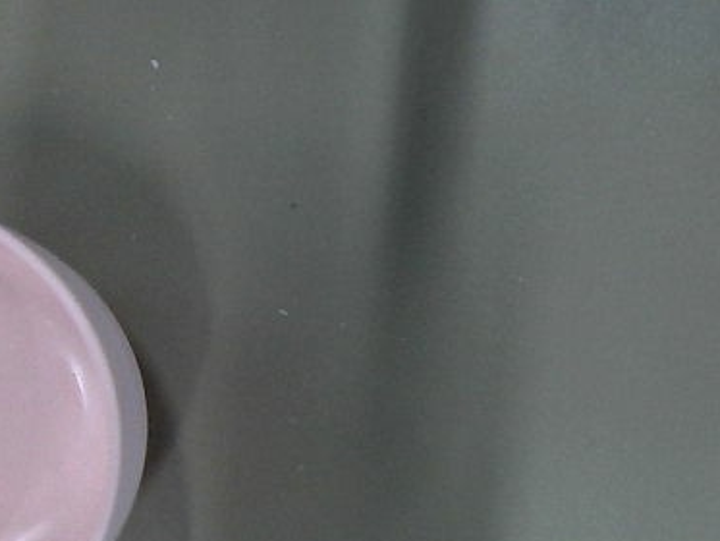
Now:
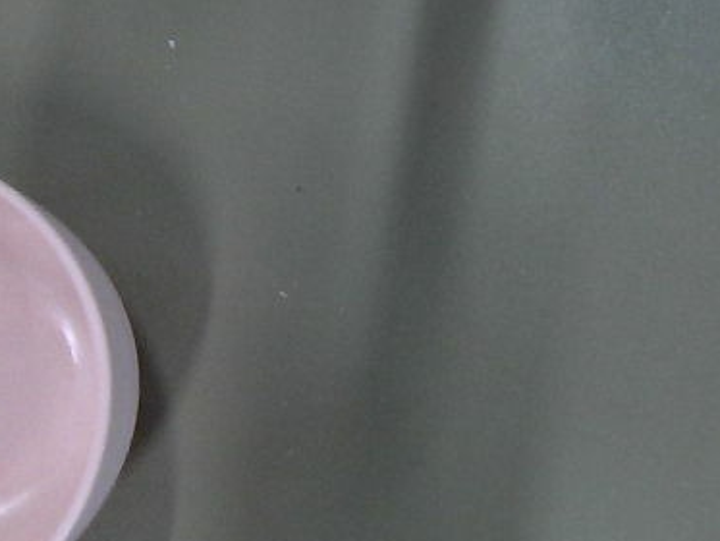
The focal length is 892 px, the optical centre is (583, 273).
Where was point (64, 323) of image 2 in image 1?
[67, 354]
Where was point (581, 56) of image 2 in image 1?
[569, 58]
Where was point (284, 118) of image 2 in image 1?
[273, 134]
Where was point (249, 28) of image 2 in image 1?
[232, 43]
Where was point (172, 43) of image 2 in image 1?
[155, 62]
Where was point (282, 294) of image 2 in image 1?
[282, 311]
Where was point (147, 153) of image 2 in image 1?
[137, 176]
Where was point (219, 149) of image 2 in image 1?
[209, 169]
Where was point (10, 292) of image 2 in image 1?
[10, 322]
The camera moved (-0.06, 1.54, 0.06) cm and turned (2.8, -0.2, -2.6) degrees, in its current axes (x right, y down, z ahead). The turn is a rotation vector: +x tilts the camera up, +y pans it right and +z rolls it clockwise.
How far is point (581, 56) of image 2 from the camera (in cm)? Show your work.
Match in image 1: (569, 58)
Lens distortion: small
Corrected for the turn = (569, 58) rotated by (-2.8, 0.2, 2.6) degrees = (581, 103)
Disparity in y = 103 - 56 = 47 px
Pixels from centre = 103 - 273 = -170 px
Depth = (focal length × move down - pixels from centre × move ahead) / disparity = (892 × 1.54 - (-170) × 0.06) / 47 = (1373.68 - (-10.2)) / 47 = 1383.88 / 47 = 29.4 cm
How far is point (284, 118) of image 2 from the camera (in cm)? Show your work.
Match in image 1: (273, 134)
Lens distortion: small
Corrected for the turn = (273, 134) rotated by (-2.8, 0.2, 2.6) degrees = (284, 165)
Disparity in y = 165 - 118 = 47 px
Pixels from centre = 165 - 273 = -108 px
Depth = (focal length × move down - pixels from centre × move ahead) / disparity = (892 × 1.54 - (-108) × 0.06) / 47 = (1373.68 - (-6.48)) / 47 = 1380.16 / 47 = 29.4 cm
